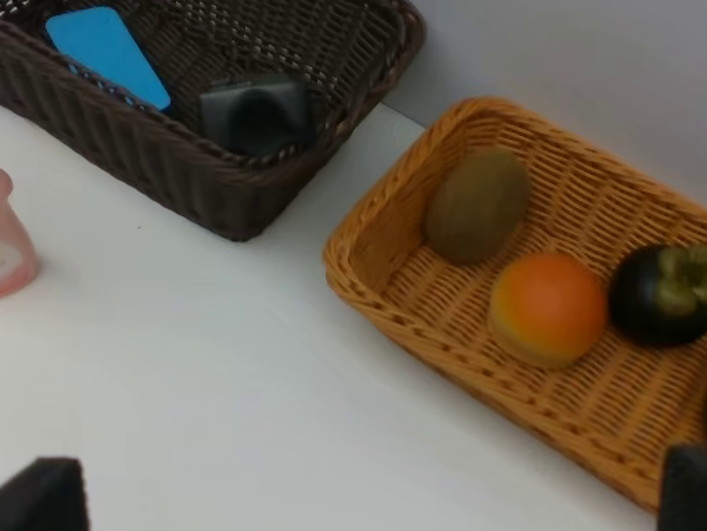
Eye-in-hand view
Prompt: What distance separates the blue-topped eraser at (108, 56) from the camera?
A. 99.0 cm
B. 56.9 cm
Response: B

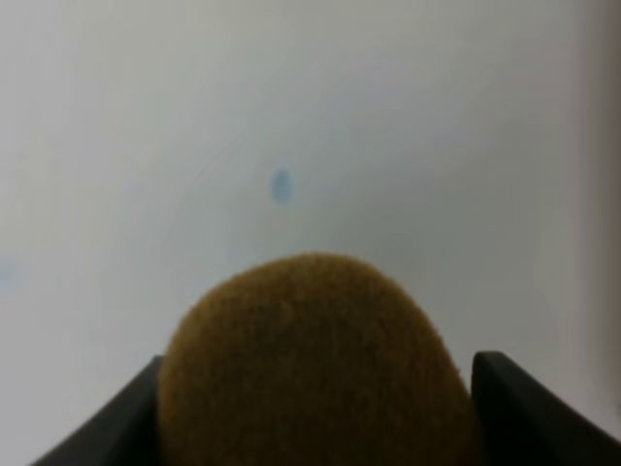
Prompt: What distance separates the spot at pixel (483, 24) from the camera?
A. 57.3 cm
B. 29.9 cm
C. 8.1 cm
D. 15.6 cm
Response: D

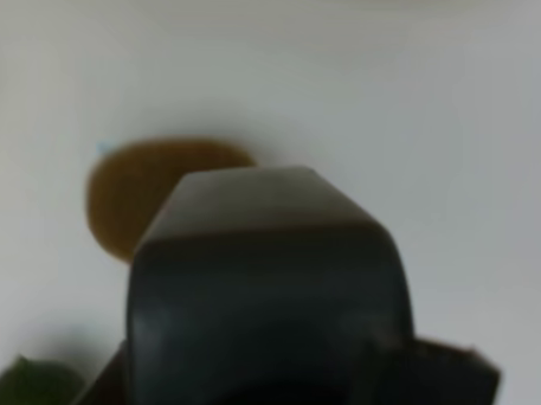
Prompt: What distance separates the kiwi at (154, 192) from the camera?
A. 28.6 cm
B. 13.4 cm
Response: A

